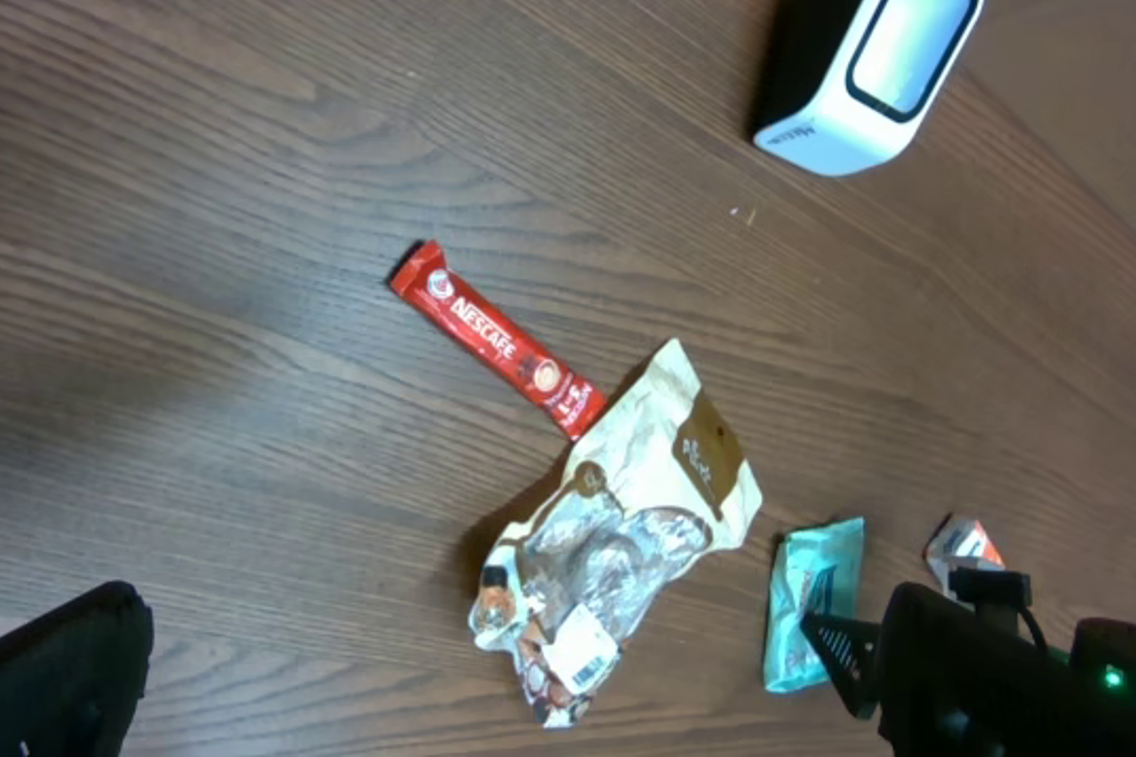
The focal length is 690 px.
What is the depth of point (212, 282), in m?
0.328
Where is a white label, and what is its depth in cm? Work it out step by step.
Location: (582, 652)
Edge pixels: (557, 675), (604, 628)
Size in pixels = sqrt((604 - 557)^2 + (675 - 628)^2) = 66 px
Real size: about 3.9 cm
Distance from the camera = focal length * real size / size in pixels = 690 * 3.9 / 66 = 40.8 cm
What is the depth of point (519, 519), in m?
0.420
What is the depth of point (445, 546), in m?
0.401
